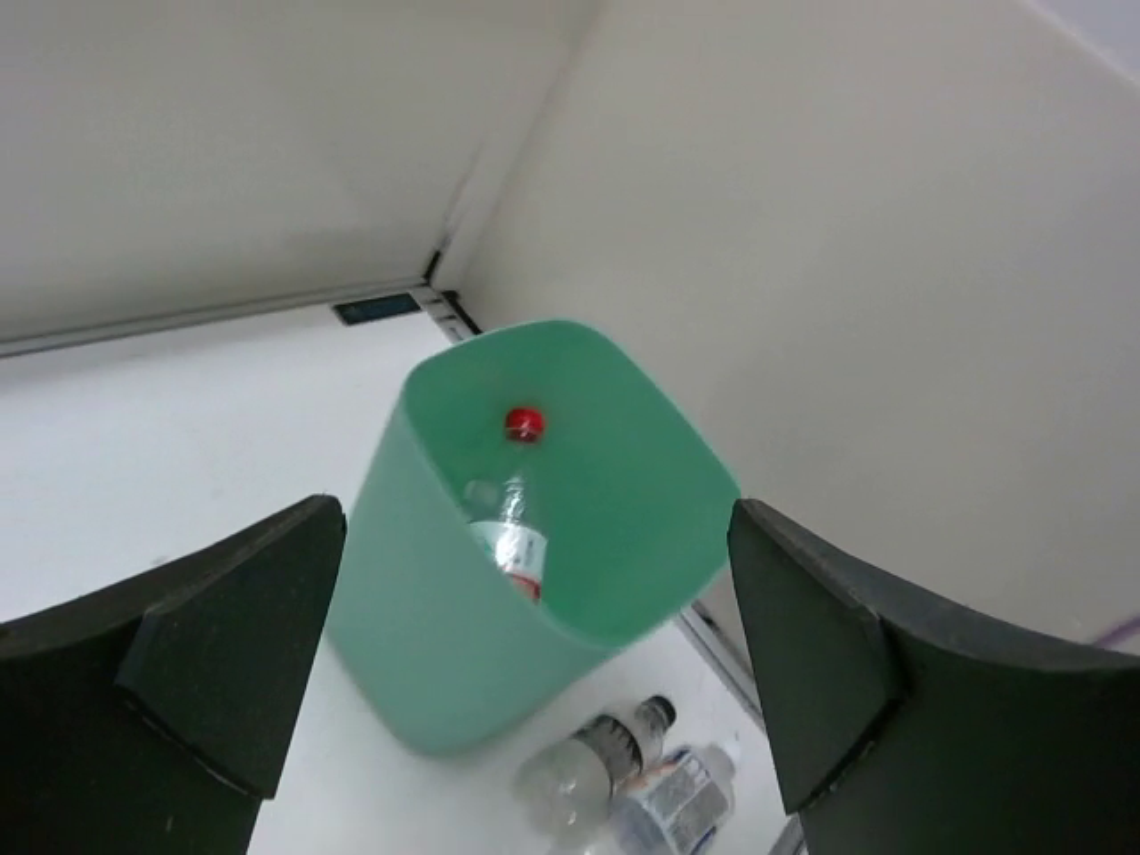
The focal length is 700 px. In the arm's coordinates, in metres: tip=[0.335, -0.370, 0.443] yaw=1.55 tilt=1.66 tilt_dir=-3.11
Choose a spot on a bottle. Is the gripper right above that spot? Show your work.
Bottle: pixel (567, 784)
Spot straight below the gripper: below the image
Error right in the image ≈ 0.216 m
Error up in the image ≈ 0.090 m
Image right, in the arm's axes = (cos(yaw), sin(yaw)) = (cos(1.55), sin(1.55)) = (0.021, 1.000)
Image up, in the arm's axes = (-sin(yaw), cos(yaw)) = (-1.000, 0.021)
Move = error right · image right + error up · image up = 0.216 · (0.021, 1.000) + 0.090 · (-1.000, 0.021) = (-0.085, 0.218) m
Goal = tip + move = (0.335, -0.370) + (-0.085, 0.218) = (0.250, -0.152) m
Distance to move = √((-0.085)² + 0.218²) = 0.234 m
Lined up (within 0.02 m)? 0.234 ≥ 0.02, so no
